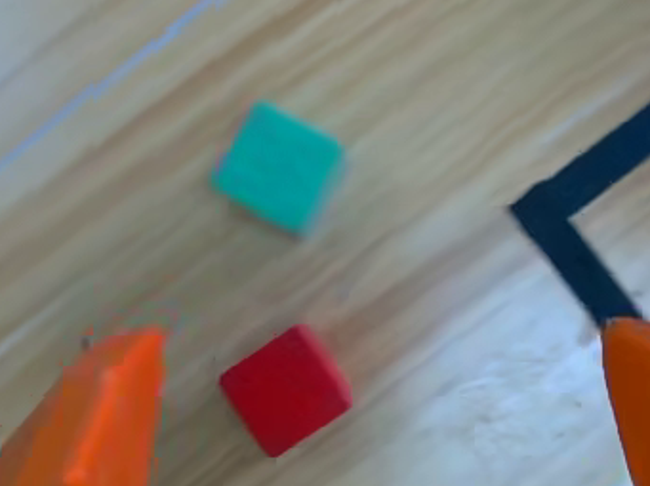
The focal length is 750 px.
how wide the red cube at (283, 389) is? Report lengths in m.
0.043 m.
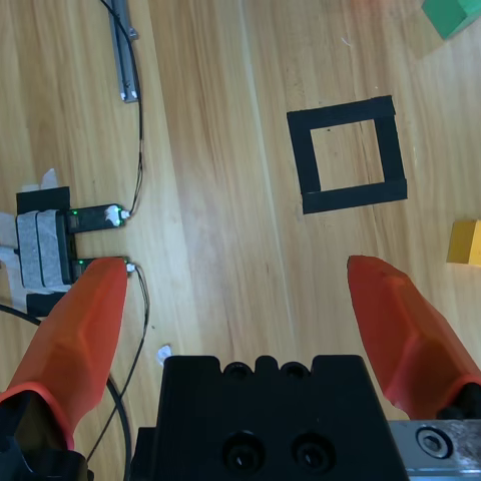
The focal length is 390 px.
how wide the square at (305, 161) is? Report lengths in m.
0.101 m.
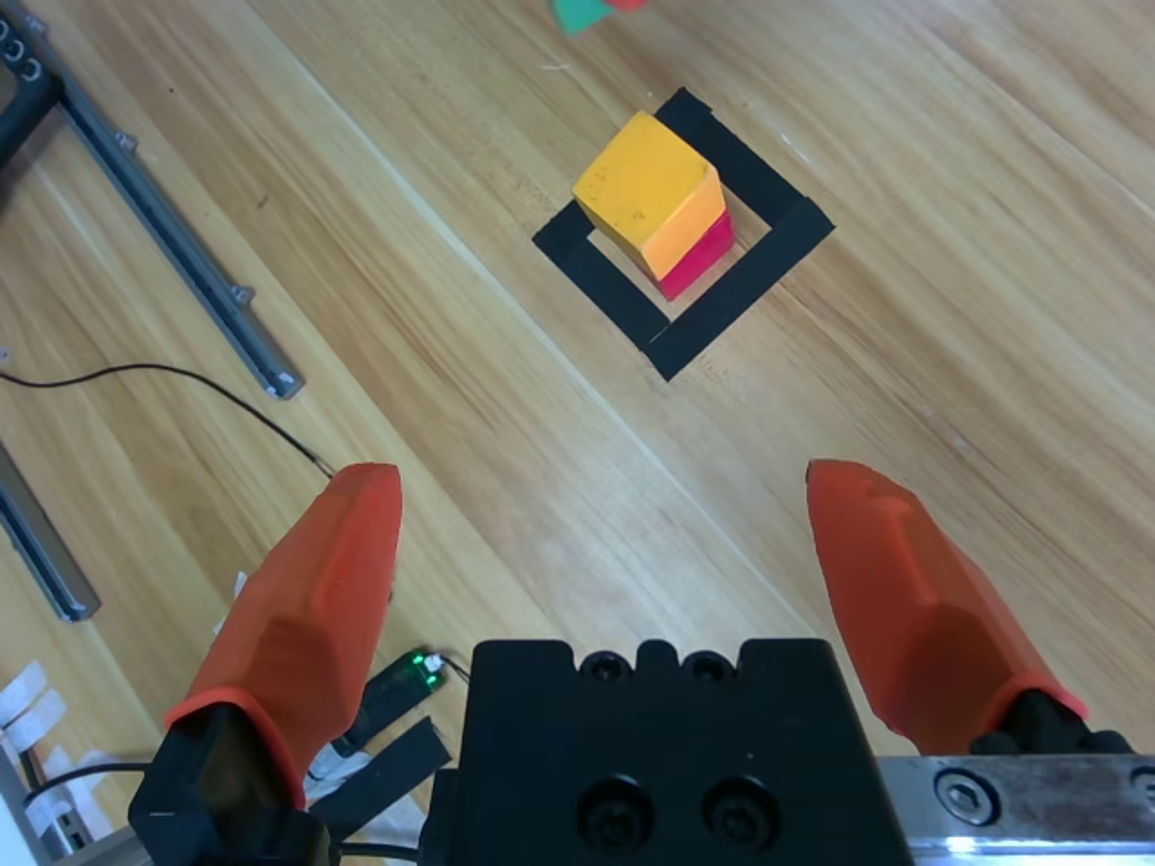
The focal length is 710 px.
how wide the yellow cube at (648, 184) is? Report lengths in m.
0.050 m.
